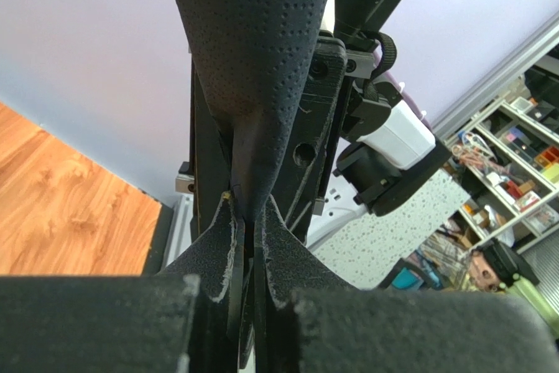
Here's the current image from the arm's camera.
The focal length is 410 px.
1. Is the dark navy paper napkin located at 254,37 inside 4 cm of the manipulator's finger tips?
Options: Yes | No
No
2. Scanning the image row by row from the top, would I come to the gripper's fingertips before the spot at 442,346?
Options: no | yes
yes
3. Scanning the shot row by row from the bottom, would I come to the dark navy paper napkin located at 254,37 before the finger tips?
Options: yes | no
no
